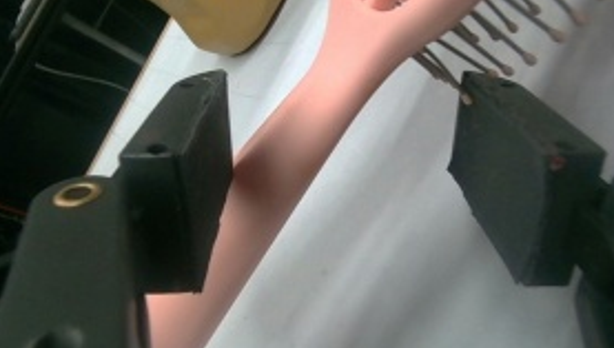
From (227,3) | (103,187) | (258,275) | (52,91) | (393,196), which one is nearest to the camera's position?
(103,187)

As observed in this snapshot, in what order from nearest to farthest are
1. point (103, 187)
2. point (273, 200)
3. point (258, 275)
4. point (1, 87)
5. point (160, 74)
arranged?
1. point (103, 187)
2. point (273, 200)
3. point (258, 275)
4. point (160, 74)
5. point (1, 87)

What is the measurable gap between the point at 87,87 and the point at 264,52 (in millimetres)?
1437

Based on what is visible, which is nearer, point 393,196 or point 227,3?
point 393,196

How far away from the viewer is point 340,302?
0.137 metres

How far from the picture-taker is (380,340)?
12.2cm

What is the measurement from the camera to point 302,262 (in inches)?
6.12

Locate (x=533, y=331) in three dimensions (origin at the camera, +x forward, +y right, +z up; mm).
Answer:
(95, 45, -31)

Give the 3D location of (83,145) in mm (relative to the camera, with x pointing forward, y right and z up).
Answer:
(1550, -718, 94)

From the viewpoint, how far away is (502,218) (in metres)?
0.082

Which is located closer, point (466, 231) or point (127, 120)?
point (466, 231)

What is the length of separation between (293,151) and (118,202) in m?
0.045

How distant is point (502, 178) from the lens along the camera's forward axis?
3.16 inches

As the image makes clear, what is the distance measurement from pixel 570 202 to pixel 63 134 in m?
1.651

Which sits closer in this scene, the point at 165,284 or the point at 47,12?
the point at 165,284

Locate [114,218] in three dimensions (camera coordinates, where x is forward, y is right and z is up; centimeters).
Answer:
(6.8, -2.7, -0.6)

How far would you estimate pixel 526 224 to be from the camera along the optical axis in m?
0.074

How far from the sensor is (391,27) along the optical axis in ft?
0.296

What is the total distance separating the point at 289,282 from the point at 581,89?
0.100 meters

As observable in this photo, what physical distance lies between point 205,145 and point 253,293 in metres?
0.094

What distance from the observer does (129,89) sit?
61.35 inches

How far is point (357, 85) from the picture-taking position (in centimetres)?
9.8

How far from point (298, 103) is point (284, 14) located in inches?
5.87
